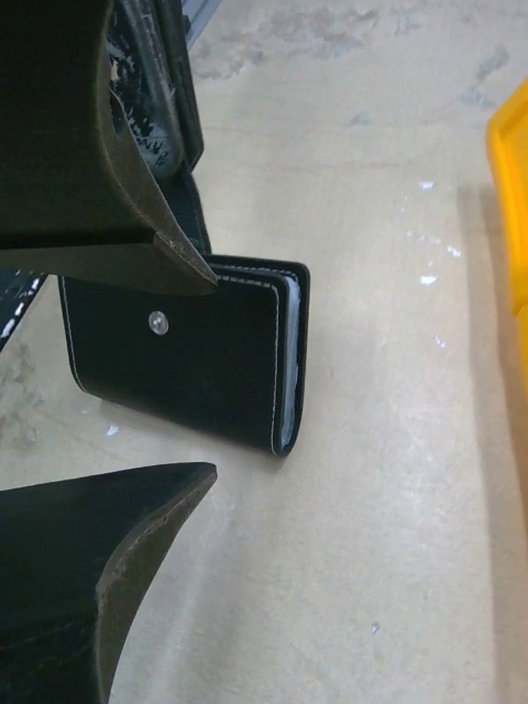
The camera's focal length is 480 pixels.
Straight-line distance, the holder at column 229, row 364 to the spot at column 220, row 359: 0.4 centimetres.
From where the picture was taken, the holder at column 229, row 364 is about 18.1 centimetres away.
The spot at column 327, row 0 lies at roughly 45.3 centimetres from the camera.
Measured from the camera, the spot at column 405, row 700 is 13.4 centimetres away.
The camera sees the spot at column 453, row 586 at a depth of 14.9 centimetres.
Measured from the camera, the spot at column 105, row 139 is 6.5 centimetres away.
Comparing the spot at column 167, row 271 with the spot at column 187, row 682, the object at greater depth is the spot at column 187, row 682.
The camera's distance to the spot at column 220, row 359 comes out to 18.3 centimetres.
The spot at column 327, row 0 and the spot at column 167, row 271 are 45.8 centimetres apart.
